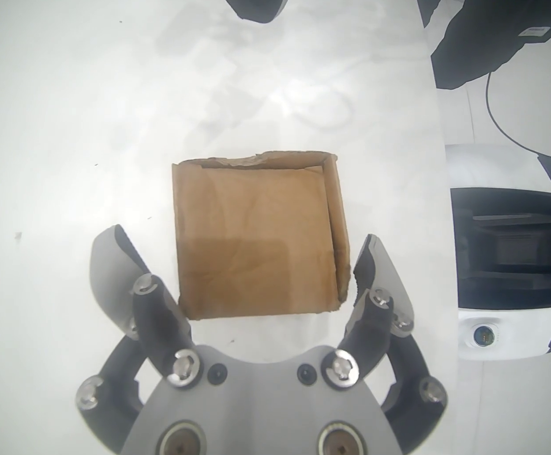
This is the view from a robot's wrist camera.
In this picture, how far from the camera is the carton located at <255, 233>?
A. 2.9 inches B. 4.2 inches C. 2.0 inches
B
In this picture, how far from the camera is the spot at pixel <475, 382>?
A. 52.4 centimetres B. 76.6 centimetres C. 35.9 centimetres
B
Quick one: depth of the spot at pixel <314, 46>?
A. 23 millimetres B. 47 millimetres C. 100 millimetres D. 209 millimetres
D
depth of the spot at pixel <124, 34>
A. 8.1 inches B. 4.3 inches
A
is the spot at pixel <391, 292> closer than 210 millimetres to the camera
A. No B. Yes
B
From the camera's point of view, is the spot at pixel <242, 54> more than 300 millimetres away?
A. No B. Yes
A
